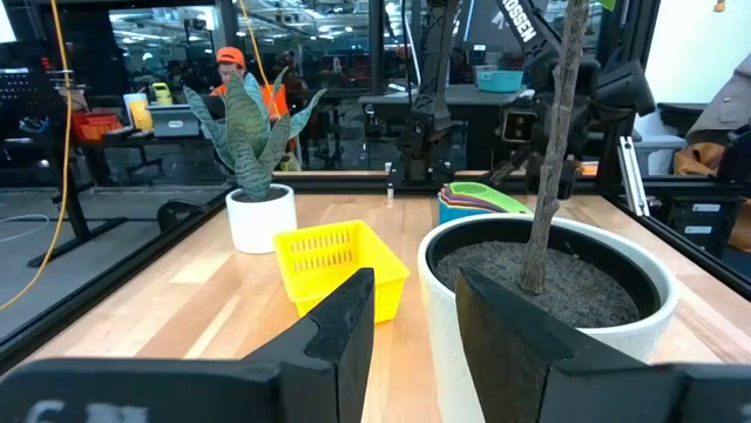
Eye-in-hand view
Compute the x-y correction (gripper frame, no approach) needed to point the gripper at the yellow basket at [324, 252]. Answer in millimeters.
Left by 79 mm / down by 149 mm
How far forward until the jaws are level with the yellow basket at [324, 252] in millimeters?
~334 mm
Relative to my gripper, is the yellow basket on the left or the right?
Left
